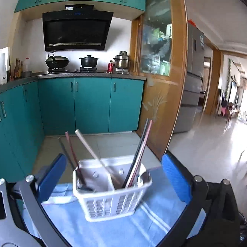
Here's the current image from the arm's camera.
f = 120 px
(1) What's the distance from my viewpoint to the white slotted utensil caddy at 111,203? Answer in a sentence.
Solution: The range from the camera to the white slotted utensil caddy at 111,203 is 0.19 metres.
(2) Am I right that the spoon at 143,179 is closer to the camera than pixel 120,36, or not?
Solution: Yep
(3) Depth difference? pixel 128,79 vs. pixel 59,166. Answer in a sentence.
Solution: With pixel 59,166 set to zero depth, pixel 128,79 sits at 1.22 metres.
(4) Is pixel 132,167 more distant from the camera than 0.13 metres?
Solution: Yep
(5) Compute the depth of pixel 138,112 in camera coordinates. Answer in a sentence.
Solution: The z-distance from the camera to pixel 138,112 is 1.56 metres.
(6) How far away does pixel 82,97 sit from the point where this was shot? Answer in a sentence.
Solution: The camera's distance to pixel 82,97 comes out to 1.22 metres.
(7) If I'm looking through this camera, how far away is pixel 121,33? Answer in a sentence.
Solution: The distance between the lens and pixel 121,33 is 1.46 metres.
